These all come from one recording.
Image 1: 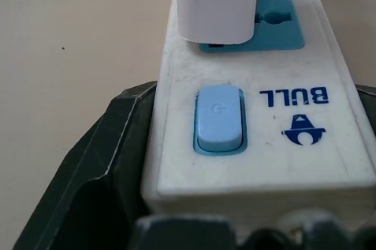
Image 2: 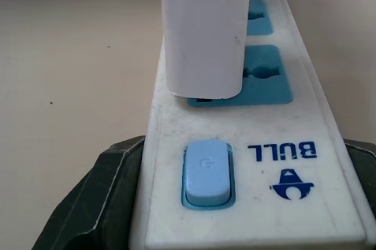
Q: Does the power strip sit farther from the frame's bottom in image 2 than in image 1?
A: No
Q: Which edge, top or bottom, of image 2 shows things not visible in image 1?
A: Top
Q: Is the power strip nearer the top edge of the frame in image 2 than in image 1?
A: No
